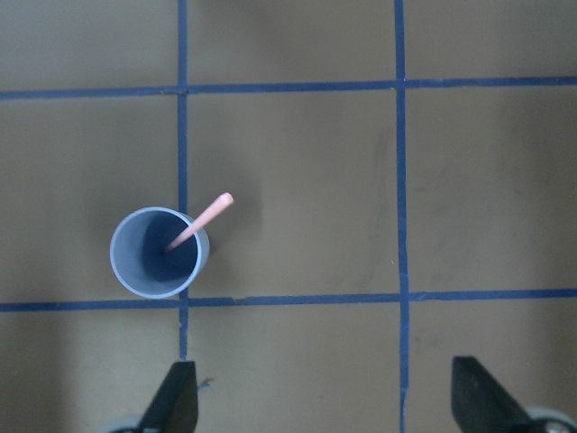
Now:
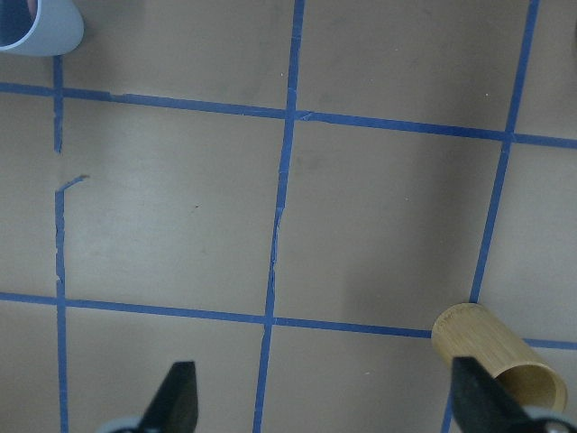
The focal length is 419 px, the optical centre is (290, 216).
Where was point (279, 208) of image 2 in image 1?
[403, 389]
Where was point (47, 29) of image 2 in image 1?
[199, 269]
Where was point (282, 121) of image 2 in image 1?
[397, 304]
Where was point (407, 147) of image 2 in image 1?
[521, 314]
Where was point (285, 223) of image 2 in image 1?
[411, 403]
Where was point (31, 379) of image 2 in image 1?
out of view
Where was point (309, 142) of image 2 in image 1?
[425, 321]
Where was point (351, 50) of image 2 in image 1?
[453, 232]
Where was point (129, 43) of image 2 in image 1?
[248, 251]
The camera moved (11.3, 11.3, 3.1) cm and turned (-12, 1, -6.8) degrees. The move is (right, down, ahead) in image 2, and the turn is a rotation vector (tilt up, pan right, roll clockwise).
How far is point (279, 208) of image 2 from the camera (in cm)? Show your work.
Match in image 1: (403, 389)
Lens distortion: small
With the camera's turn undone = (403, 389) rotated by (12, -1, 6.8) degrees = (374, 304)
Parallax in y = 304 - 208 = 96 px
Pixels from centre = 304 - 216 = 88 px
Depth = (focal length * move down - pixels from centre * move ahead) / parallax = (419 * 11.3 - 88 * 3.1) / 96 = (4734.7 - 272.8) / 96 = 4461.9 / 96 = 46.5 cm
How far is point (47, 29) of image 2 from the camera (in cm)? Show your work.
Match in image 1: (199, 269)
Lens distortion: small
With the camera's turn undone = (199, 269) rotated by (12, -1, 6.8) degrees = (191, 169)
Parallax in x = 191 - 47 = 144 px
Pixels from centre = 191 - 290 = -99 px
Depth = (focal length * move right - pixels from centre * move ahead) / parallax = (419 * 11.3 - (-99) * 3.1) / 144 = (4734.7 - (-306.9)) / 144 = 5041.6 / 144 = 35.0 cm
